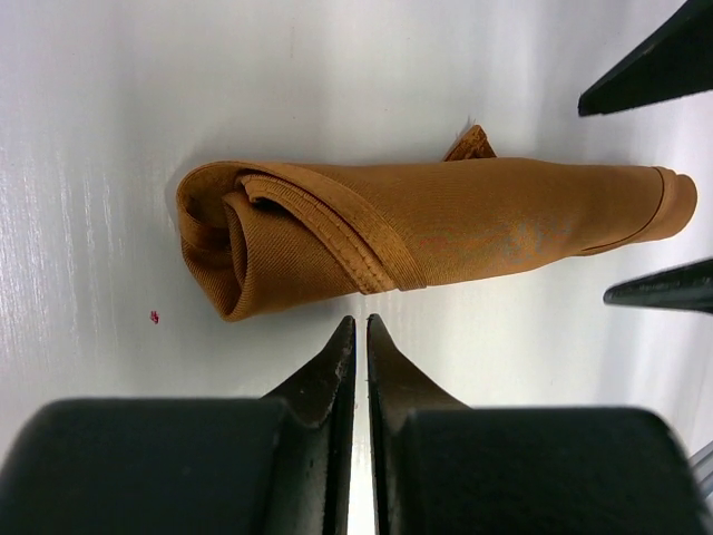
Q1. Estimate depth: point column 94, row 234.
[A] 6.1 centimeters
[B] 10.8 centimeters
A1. B

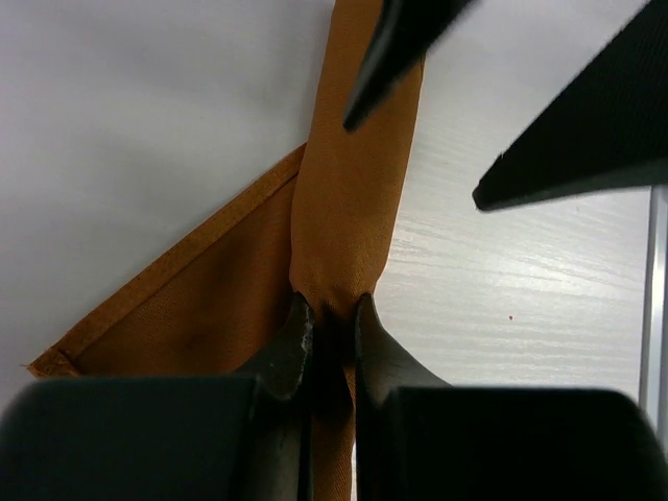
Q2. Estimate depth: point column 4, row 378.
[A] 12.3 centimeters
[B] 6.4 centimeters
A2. A

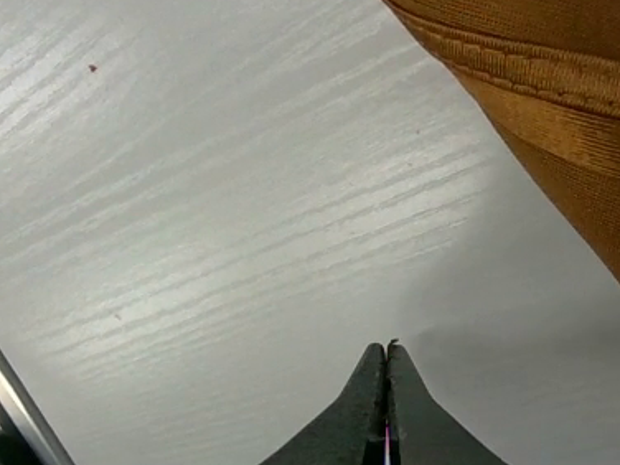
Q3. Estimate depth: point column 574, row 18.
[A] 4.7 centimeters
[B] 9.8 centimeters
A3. B

